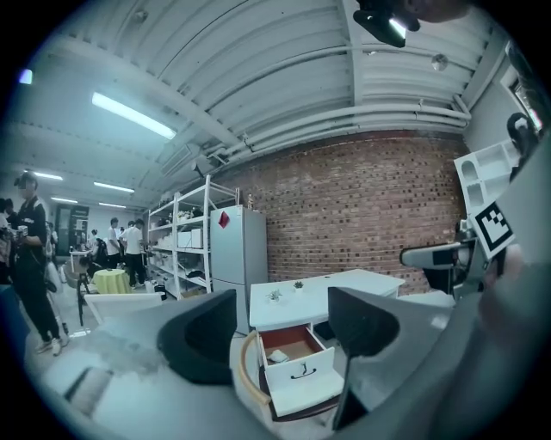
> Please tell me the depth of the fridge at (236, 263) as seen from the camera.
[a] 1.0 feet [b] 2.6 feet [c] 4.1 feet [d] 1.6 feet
c
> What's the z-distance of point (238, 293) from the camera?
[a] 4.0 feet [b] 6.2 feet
a
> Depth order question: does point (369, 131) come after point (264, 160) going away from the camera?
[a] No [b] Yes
a
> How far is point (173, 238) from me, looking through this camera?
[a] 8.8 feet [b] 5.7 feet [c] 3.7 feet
b
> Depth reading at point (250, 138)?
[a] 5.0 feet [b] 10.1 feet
a
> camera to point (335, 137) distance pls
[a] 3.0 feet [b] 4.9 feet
b
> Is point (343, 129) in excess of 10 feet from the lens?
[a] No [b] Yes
a
